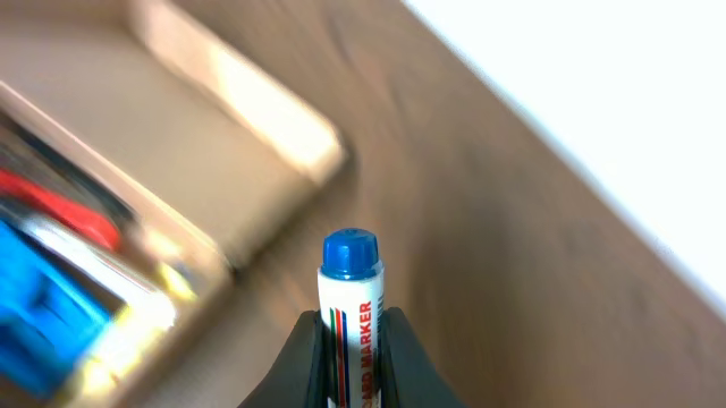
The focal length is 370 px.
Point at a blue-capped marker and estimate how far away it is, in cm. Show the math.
Position in the image: (352, 268)
Opposite edges: (322, 318), (380, 318)
Size in pixels = 380 − 322 = 58 px
Real size ≈ 1.2 cm
Depth = focal length × real size / size in pixels = 370 × 1.2 / 58 = 7.7 cm
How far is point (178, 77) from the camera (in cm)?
29.9
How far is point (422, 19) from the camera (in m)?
0.42
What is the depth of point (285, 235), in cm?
29.8
